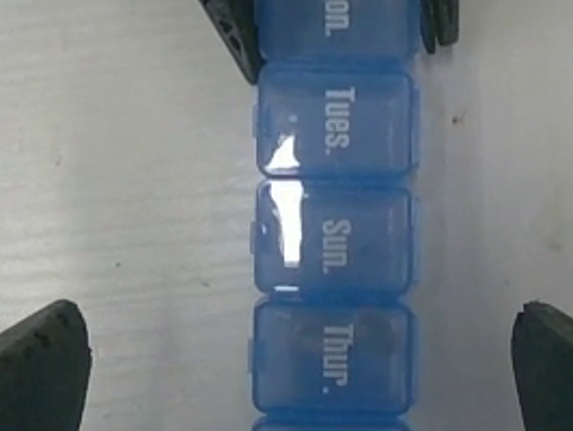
closer to camera (pixel <203, 304> vs pixel <54, 348>) = Pixel <54, 348>.
point-to-point distance pixel <121, 257>–pixel <317, 141> = 6 cm.
camera range to pixel <317, 141> = 20 cm.
pixel <121, 257> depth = 23 cm.
pixel <360, 378> depth from viewpoint = 20 cm.
estimated depth of pixel <166, 14> = 23 cm.
